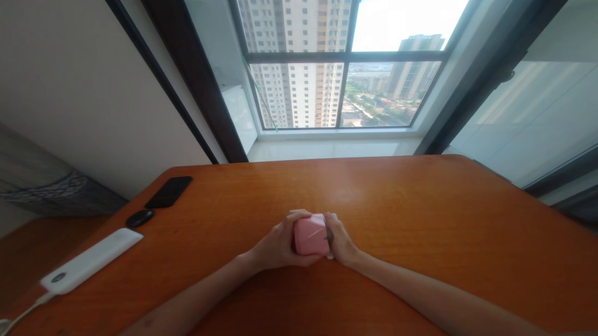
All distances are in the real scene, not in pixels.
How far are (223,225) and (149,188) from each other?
37.5cm

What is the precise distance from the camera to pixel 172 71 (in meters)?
0.490

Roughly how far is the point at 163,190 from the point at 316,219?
1.861ft

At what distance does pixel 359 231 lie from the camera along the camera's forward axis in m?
0.394

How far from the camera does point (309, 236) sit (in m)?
0.302

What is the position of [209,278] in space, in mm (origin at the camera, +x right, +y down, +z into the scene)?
(-161, 264, 310)

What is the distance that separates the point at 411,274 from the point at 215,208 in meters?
0.503

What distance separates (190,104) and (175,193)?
1.280 feet

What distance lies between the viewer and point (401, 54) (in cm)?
182.7

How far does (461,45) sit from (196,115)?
2.210 metres

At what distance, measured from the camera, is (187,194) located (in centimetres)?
58.4

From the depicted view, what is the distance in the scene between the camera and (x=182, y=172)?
2.251ft

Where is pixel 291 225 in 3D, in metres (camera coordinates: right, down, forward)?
(-0.014, 0.147, 0.324)

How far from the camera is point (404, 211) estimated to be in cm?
42.7

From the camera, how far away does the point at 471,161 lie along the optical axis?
0.606 metres

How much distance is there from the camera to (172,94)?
19.89 inches

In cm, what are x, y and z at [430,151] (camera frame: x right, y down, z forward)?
(63.9, -10.2, 78.6)
